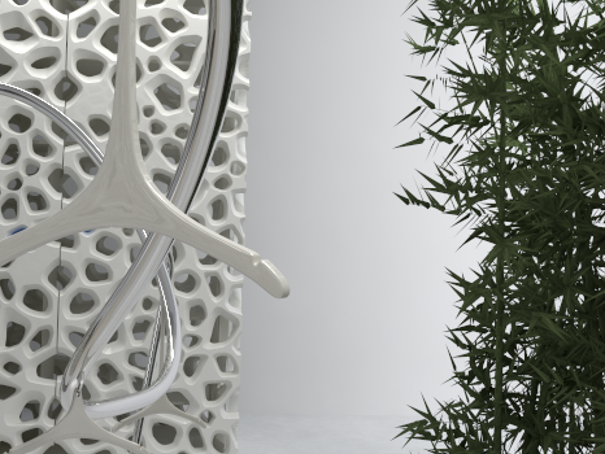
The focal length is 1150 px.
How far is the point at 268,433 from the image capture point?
25.7 feet

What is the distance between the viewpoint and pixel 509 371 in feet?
12.4

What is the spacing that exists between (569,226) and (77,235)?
10.7ft

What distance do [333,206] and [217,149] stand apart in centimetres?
174

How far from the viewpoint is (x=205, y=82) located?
210cm

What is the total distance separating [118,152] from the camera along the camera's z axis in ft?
4.36

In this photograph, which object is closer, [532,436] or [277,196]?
[532,436]

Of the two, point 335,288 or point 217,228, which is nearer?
point 217,228

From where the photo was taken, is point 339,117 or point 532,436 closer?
point 532,436

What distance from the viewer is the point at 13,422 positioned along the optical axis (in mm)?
6218

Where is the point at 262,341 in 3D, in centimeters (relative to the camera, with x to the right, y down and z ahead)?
(-30, 86, 866)

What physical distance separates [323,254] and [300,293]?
343 millimetres

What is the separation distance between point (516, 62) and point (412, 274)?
5500 millimetres

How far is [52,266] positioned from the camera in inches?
246

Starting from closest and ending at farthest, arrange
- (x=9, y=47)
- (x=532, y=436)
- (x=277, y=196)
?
1. (x=532, y=436)
2. (x=9, y=47)
3. (x=277, y=196)

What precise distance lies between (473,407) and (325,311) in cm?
488

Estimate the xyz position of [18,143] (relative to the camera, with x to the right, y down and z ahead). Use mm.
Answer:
(-1529, -452, 6200)

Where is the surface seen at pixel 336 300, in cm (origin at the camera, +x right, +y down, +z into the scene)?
(26, 56, 873)

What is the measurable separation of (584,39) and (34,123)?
139 inches

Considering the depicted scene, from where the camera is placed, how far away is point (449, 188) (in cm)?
344

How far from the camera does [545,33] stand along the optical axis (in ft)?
10.7

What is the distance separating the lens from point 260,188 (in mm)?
8645

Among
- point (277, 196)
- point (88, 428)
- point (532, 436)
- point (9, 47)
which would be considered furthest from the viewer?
point (277, 196)
